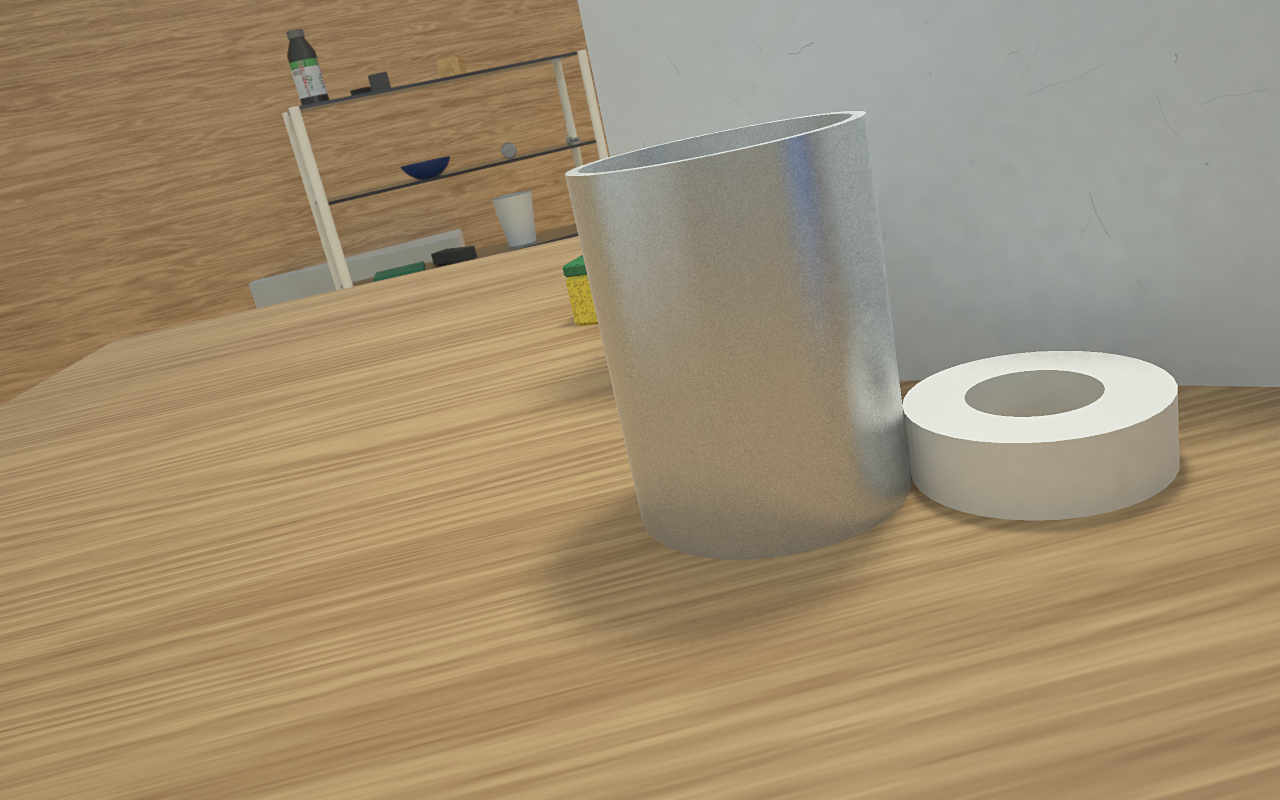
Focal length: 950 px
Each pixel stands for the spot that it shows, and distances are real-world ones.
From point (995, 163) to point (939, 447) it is 9.9cm.
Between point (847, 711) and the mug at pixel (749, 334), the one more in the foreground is point (847, 711).
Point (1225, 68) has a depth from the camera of 23.5cm.
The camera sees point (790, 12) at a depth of 29.2cm.
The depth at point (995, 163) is 27.4cm.
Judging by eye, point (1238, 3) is 22.9cm from the camera.
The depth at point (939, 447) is 22.4cm.
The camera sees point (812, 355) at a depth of 20.8cm.
